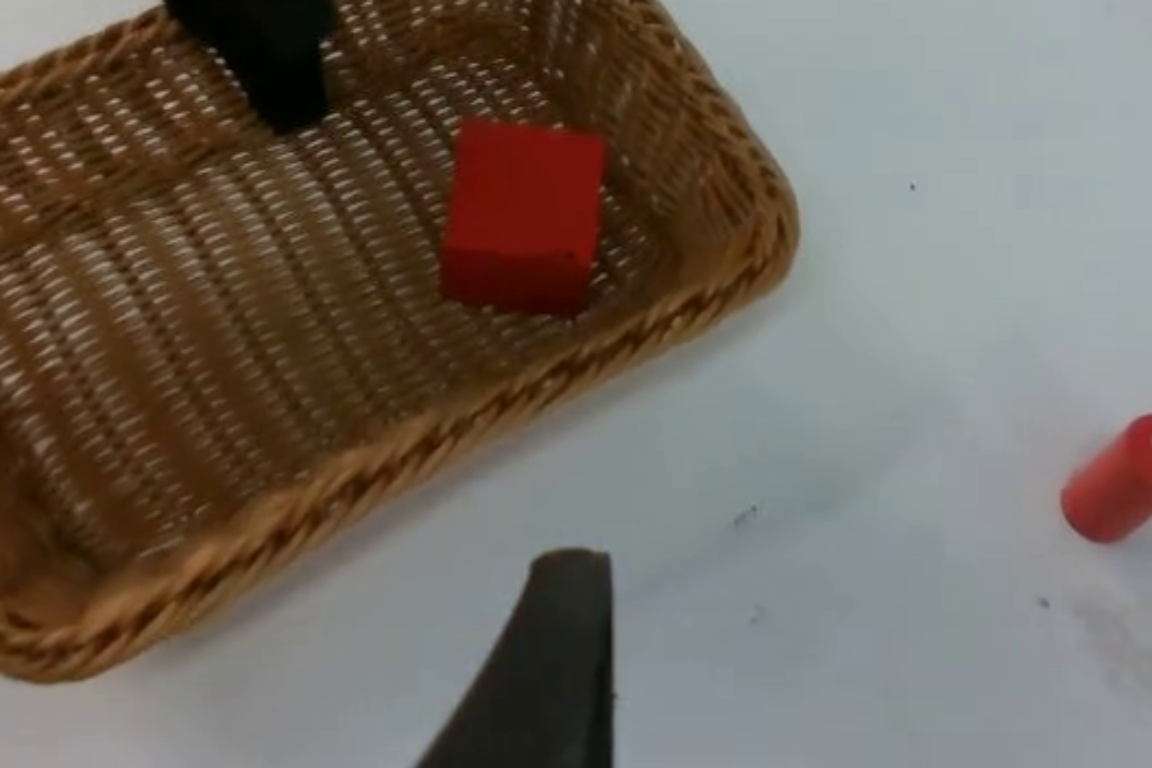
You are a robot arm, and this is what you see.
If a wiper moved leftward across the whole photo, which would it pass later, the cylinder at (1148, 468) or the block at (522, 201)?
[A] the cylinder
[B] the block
[B] the block
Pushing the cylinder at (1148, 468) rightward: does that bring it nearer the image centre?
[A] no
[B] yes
[A] no
